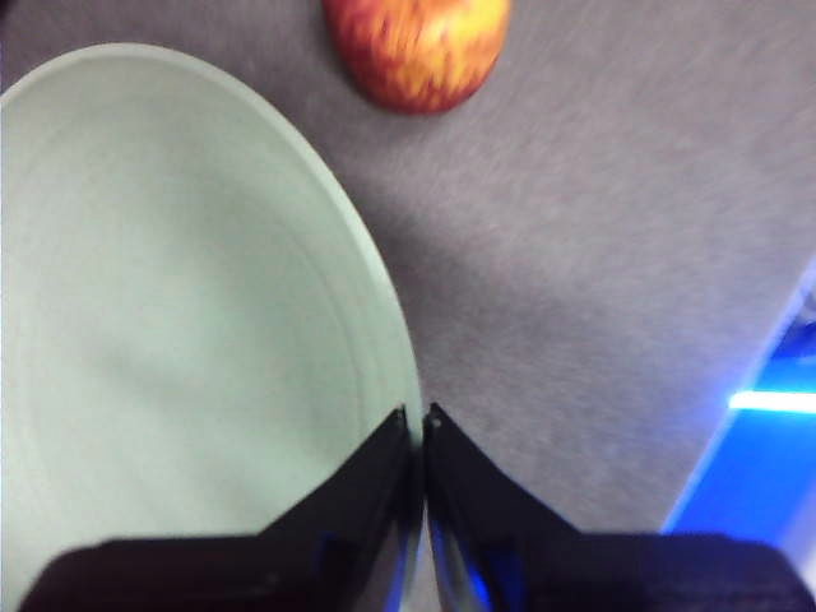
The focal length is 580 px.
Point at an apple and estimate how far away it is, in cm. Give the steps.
Location: (417, 43)
Edge pixels: (338, 57), (497, 57)
Apparent size = 497 - 338 = 159 px
Actual size ≈ 6.3 cm
Distance = focal length × actual size / apparent size = 580 × 6.3 / 159 = 23.0 cm
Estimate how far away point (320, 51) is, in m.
0.28
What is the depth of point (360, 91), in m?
0.27
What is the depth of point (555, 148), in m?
0.26
